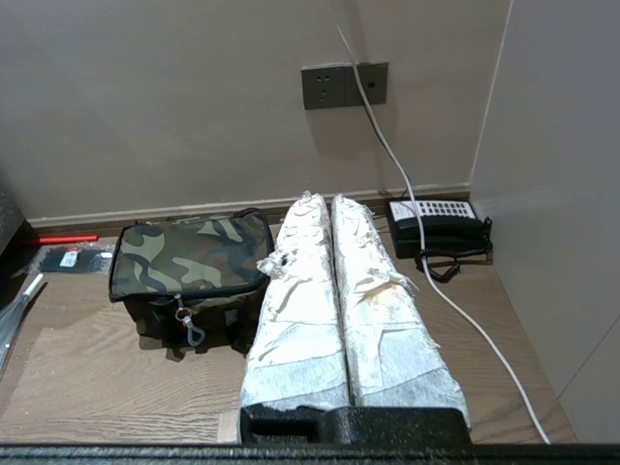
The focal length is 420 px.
Measured from the camera, the spot at pixel (x=91, y=190) is 101.3 centimetres away.
The range from the camera to the spot at pixel (x=129, y=230) is 85.5 centimetres.
Between the spot at pixel (x=147, y=188) and the spot at pixel (x=77, y=367), the object deeper in the scene is the spot at pixel (x=147, y=188).
The spot at pixel (x=73, y=228) is at a depth of 107.9 centimetres.
A string stretched from the spot at pixel (x=129, y=230) to the spot at pixel (x=147, y=188) would measure 19.4 centimetres.
From the viewpoint of this photo, the spot at pixel (x=181, y=252) is 80.8 centimetres away.
The estimated depth of the spot at pixel (x=154, y=239) from the camera is 83.3 centimetres.
The spot at pixel (x=73, y=228) and the spot at pixel (x=181, y=252) sit about 46.8 centimetres from each other.
